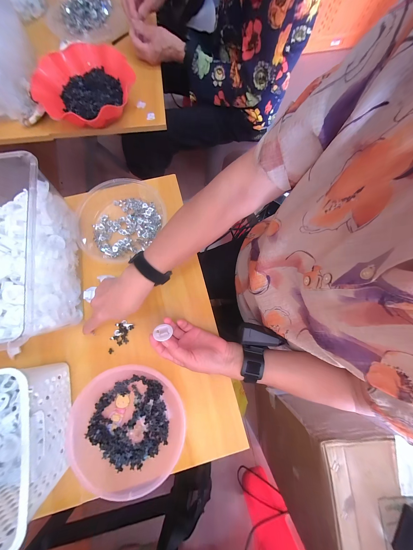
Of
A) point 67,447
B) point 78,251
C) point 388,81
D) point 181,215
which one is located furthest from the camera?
point 78,251

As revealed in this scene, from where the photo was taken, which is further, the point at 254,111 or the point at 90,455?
the point at 254,111

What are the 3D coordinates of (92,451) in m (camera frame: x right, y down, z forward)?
(-0.195, 0.303, 0.317)

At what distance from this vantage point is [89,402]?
333 mm

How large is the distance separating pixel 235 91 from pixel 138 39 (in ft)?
0.939

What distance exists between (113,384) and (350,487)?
1.554 feet

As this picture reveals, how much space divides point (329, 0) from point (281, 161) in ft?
6.053

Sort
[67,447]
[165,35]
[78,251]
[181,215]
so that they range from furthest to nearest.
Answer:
[165,35] → [78,251] → [67,447] → [181,215]

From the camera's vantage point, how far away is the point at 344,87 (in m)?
0.159

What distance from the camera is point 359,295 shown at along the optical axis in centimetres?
19.3

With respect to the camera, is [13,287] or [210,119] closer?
[13,287]

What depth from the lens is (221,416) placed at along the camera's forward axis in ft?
1.151

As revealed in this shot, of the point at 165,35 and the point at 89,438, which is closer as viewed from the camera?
the point at 89,438

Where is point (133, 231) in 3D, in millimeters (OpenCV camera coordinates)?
(-165, -97, 415)

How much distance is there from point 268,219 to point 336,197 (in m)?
0.263

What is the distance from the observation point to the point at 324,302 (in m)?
0.243

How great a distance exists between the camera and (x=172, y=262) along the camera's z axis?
11.16 inches

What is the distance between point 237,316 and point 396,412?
345 mm

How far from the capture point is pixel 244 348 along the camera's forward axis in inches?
12.78

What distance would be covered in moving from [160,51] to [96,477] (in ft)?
3.091

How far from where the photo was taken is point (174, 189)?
0.439 m

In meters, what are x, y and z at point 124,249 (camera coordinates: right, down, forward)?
(-0.180, -0.056, 0.405)

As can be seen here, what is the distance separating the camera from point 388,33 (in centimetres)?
13.9
